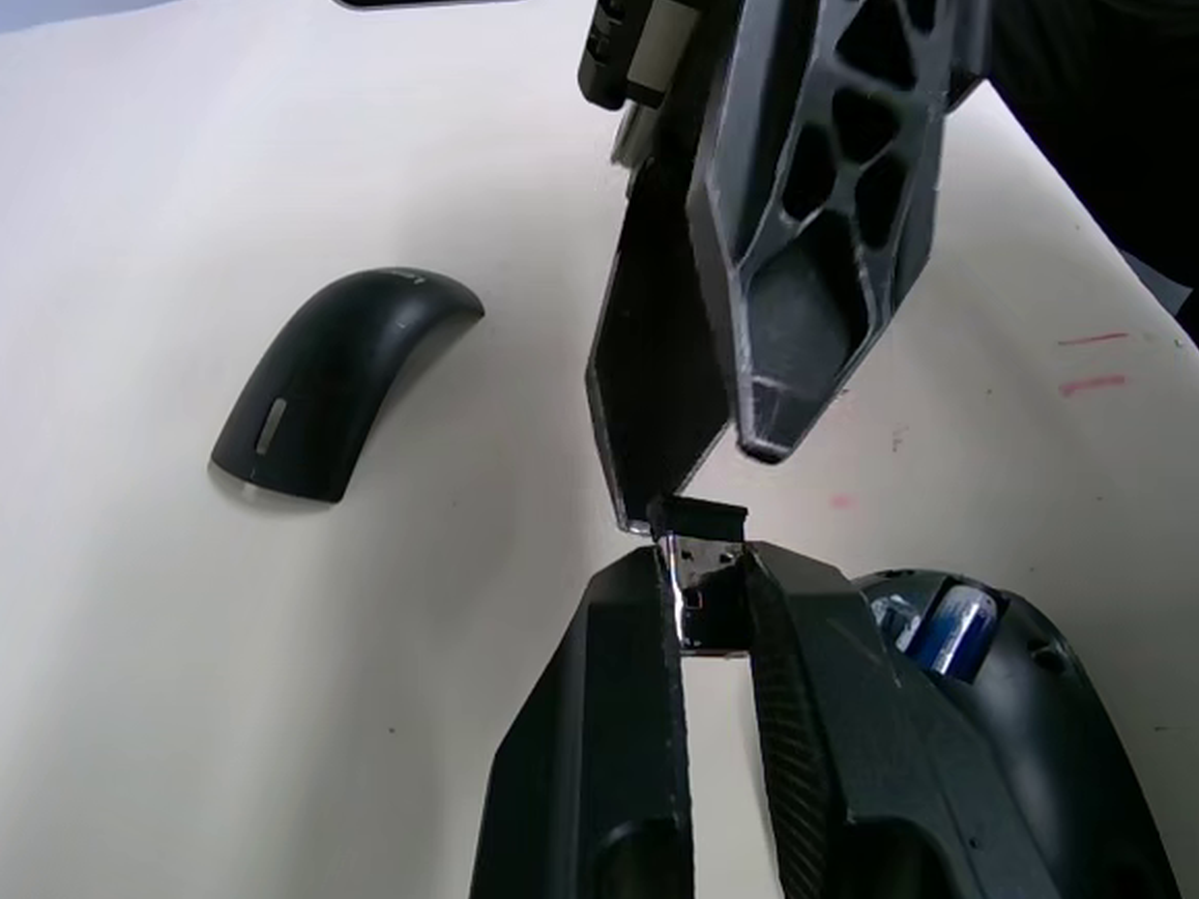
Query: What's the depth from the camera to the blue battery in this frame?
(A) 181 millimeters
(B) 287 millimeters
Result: A
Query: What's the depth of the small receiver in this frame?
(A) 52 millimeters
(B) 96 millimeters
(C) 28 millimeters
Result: B
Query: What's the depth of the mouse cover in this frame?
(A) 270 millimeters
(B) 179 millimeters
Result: A
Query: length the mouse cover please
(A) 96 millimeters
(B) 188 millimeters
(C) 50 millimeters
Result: A
